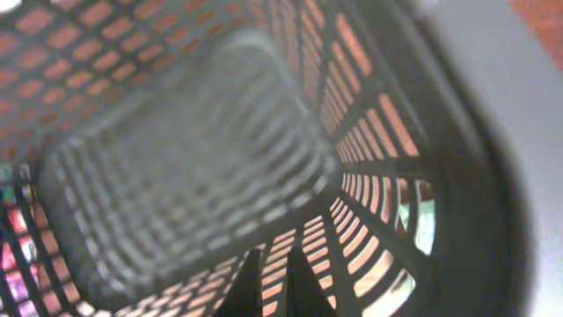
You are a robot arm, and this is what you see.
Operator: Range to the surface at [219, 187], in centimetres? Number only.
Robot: 36.2
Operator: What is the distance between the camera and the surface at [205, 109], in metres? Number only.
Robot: 0.364
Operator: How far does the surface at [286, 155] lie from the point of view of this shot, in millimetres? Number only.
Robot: 348
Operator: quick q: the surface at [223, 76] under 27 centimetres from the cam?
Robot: No.
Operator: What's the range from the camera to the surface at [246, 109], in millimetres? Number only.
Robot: 358
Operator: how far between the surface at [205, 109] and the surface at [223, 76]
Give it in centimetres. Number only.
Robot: 4.8
